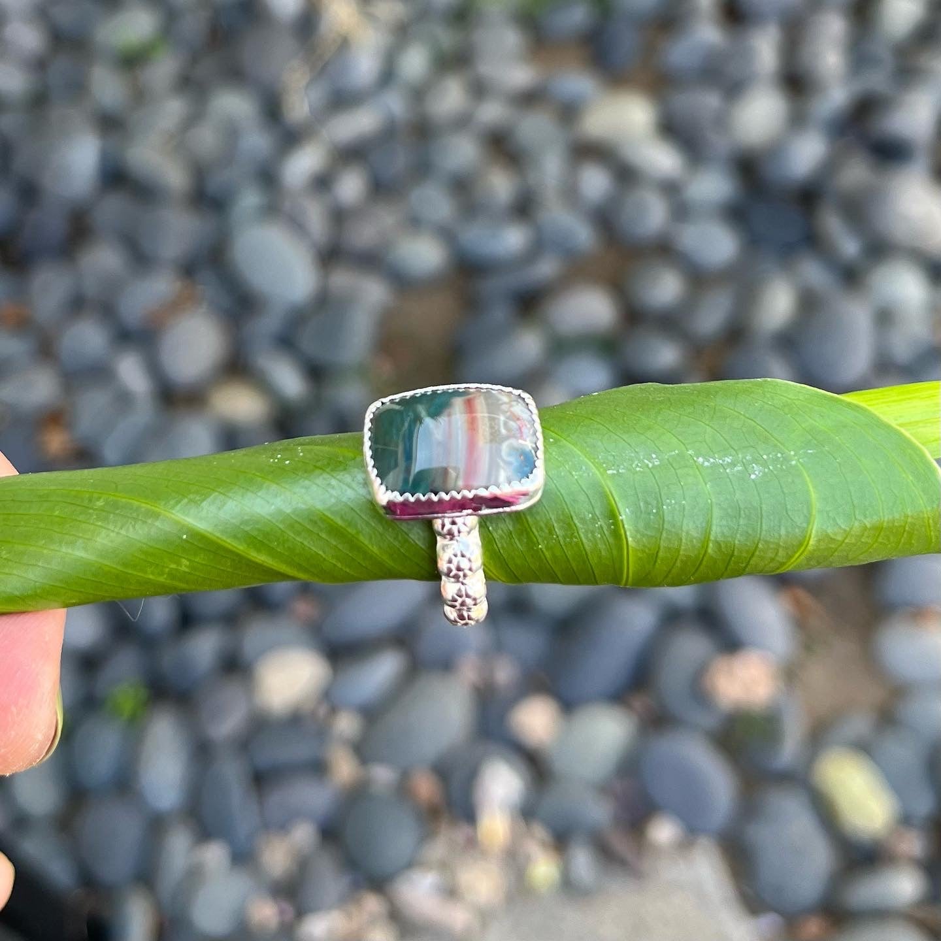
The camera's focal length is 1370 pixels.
**Question:** Find the true width of the serrated bezel setting at 457,497. Report lengths in mm. Use a full sentence.
**Answer:** The physical width of the serrated bezel setting at 457,497 comes out to 18 mm.

**Question:** Let me know the length of the rectangular gemstone at 453,440. Report lengths in mm. Use a full sentence.
**Answer:** Measured along its longest side, the rectangular gemstone at 453,440 is about 17 mm.

**Question:** What's the camera's distance to the serrated bezel setting at 457,497 (mm)? Use a full sentence.
**Answer:** The serrated bezel setting at 457,497 sits 137 mm from the camera.

